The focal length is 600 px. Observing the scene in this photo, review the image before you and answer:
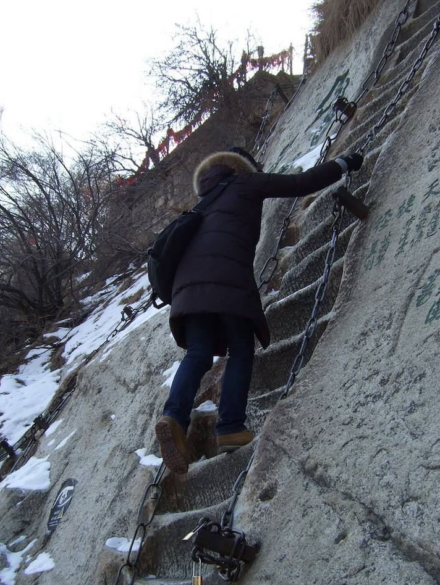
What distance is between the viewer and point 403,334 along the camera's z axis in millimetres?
2294

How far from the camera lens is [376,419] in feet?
6.85

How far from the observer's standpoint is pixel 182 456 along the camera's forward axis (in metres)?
2.89

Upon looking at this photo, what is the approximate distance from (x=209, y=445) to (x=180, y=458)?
56cm

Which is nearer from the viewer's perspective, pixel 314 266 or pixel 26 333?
pixel 314 266

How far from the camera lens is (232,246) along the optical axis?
132 inches

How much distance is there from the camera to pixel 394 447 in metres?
1.92

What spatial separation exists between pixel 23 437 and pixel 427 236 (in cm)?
494

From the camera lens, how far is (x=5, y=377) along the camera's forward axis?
785 centimetres

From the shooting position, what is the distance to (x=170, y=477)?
3281mm

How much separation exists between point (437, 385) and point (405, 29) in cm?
487

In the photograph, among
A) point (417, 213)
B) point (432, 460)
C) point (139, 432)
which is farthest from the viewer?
point (139, 432)

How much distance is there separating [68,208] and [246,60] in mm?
4158

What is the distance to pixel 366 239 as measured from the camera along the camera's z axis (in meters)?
3.19

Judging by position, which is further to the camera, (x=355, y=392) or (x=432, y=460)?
(x=355, y=392)

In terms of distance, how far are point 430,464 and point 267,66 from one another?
1029 cm

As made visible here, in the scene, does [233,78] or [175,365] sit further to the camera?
[233,78]

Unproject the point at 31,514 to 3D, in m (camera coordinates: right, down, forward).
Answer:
(-1.50, 1.77, 4.71)

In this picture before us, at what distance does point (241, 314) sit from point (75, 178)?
24.5 ft

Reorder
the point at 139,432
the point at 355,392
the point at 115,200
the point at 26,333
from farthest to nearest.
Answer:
the point at 115,200
the point at 26,333
the point at 139,432
the point at 355,392

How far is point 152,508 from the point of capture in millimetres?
3254

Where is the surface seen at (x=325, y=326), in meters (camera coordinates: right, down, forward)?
(0.53, 0.17, 3.03)

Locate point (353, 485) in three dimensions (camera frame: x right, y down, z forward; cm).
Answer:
(44, 64, 196)
